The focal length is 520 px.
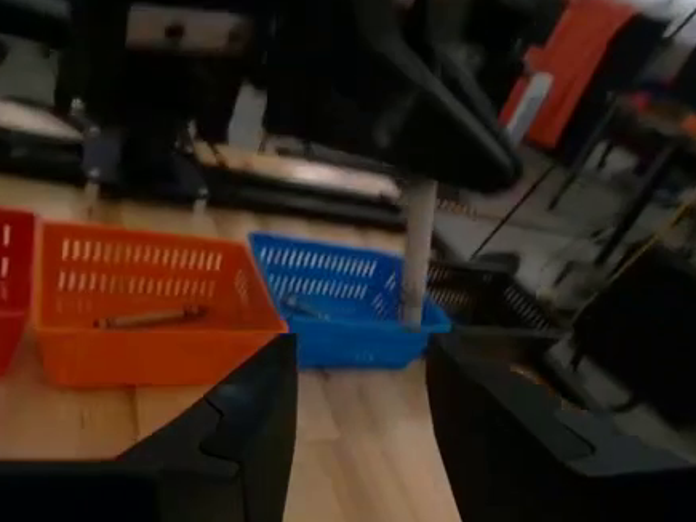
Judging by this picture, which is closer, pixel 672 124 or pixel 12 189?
pixel 12 189

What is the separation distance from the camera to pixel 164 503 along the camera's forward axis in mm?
36

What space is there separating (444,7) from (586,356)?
2.42m

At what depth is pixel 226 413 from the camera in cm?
6.8

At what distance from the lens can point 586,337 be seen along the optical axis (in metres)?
2.32

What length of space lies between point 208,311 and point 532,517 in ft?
1.22

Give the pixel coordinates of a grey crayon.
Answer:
(415,255)

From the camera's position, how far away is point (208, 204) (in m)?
0.56

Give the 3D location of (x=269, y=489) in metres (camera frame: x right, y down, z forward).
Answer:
(-0.012, 0.034, 0.075)

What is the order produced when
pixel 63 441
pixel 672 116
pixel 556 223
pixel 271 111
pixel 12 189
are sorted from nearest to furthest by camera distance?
1. pixel 271 111
2. pixel 63 441
3. pixel 12 189
4. pixel 672 116
5. pixel 556 223

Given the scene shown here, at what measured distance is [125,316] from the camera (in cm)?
36.7

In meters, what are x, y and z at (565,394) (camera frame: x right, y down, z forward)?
(0.205, 0.127, 0.504)

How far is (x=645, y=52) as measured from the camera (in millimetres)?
4191

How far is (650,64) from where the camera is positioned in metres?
4.17

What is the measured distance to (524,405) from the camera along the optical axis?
0.07 meters

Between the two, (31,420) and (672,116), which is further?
(672,116)

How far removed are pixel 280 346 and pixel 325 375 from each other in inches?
12.59

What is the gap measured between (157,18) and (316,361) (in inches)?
11.47
